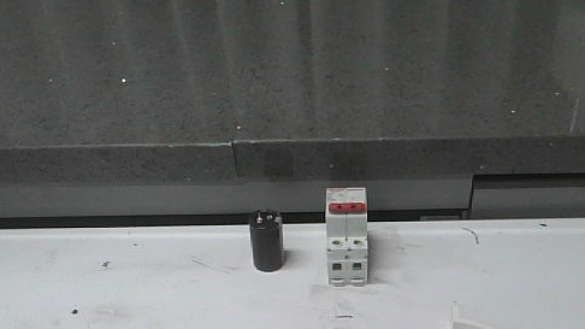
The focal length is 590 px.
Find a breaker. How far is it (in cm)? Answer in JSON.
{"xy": [344, 215], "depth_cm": 49.4}
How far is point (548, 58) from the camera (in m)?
0.664
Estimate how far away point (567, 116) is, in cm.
55.1
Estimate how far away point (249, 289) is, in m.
0.529
